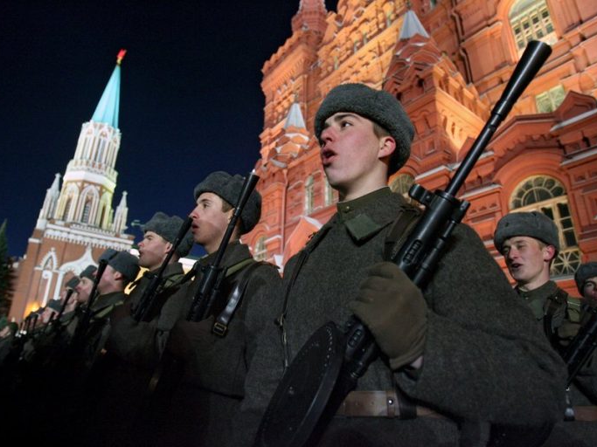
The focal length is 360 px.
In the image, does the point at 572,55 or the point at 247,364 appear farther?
the point at 572,55

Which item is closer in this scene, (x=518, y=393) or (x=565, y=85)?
(x=518, y=393)

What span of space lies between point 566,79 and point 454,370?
1395 centimetres

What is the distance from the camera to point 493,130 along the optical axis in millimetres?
1353

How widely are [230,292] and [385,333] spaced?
1.85 metres

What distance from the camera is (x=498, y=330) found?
1.14m

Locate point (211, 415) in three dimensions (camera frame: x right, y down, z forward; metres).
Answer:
(-0.55, 1.22, 2.30)

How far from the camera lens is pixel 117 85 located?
2255 inches

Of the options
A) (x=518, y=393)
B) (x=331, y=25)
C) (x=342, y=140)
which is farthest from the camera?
(x=331, y=25)

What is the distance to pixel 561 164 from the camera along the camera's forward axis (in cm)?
848

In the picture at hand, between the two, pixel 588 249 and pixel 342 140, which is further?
pixel 588 249

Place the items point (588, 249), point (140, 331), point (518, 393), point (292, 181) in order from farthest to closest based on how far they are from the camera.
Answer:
point (292, 181), point (588, 249), point (140, 331), point (518, 393)

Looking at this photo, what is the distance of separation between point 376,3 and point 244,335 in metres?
22.1

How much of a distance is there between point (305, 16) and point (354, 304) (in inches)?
1258

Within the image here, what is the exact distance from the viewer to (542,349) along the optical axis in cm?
112

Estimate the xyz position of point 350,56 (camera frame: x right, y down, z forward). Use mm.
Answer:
(2959, -9601, 20816)

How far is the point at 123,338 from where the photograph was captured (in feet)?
10.2

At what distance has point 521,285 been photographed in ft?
10.5

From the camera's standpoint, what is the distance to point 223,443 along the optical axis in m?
2.18

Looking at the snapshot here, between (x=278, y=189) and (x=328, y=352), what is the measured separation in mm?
16604

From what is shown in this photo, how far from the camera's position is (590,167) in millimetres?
8156

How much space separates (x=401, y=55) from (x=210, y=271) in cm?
1354

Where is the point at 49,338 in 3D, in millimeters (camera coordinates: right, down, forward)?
(-5490, 2533, 7990)
